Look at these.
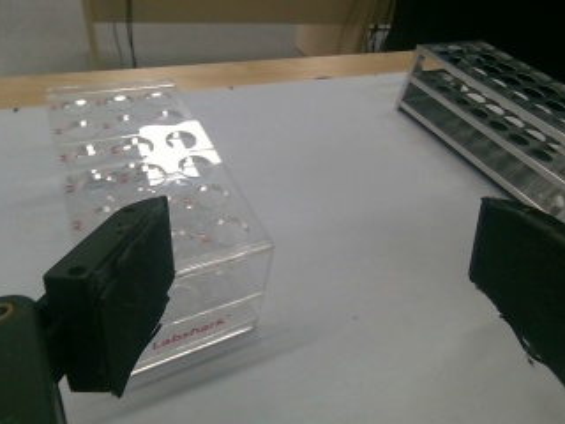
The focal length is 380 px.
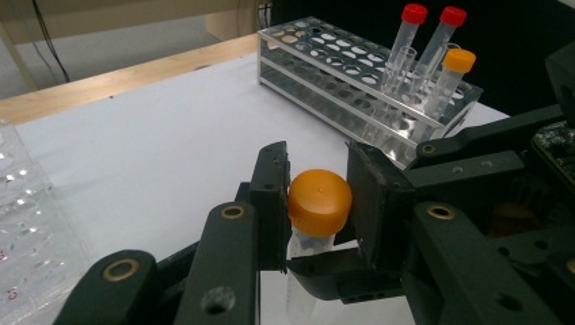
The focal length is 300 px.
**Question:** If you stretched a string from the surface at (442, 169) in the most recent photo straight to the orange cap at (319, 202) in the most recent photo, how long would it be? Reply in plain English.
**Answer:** I get 6.7 cm.

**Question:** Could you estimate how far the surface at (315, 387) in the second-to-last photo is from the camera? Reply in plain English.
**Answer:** Estimated at 19.9 cm.

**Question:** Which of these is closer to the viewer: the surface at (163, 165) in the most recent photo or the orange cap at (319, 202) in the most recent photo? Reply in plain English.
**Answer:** That would be the orange cap at (319, 202) in the most recent photo.

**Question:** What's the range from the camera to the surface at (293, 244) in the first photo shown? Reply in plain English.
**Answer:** 26.6 cm.

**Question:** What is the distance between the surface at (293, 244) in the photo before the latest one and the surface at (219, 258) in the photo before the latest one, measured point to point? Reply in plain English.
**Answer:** About 11.0 cm, straight-line.

